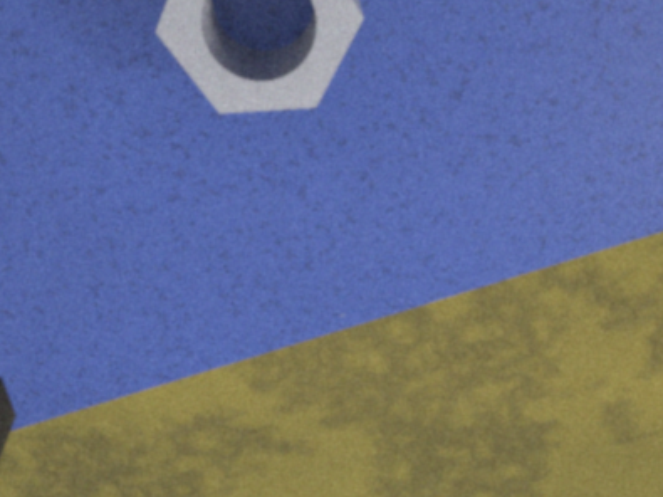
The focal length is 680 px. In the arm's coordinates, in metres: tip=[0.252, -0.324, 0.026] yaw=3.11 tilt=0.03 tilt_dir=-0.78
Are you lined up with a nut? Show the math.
Nut: pixel (235, 62)
Where the gripper would land: (332, 134)
Gap right in the image ≈ -0.023 m
Gap up in the image ≈ 0.024 m
Image right, in the arm's axes = (cos(yaw), sin(yaw)) = (cos(3.11), sin(3.11)) = (-1.000, 0.032)
Image up, in the arm's axes = (-sin(yaw), cos(yaw)) = (-0.032, -1.000)
Move = gap right × image right + gap up × image up = -0.023 × (-1.000, 0.032) + 0.024 × (-0.032, -1.000) = (0.022, -0.025) m
Goal = tip + move = (0.252, -0.324) + (0.022, -0.025) = (0.274, -0.349) m
Length of the move = √(0.022² + (-0.025)²) = 0.033 m
Lined up (within 0.02 m)? 0.033 ≥ 0.02, so no
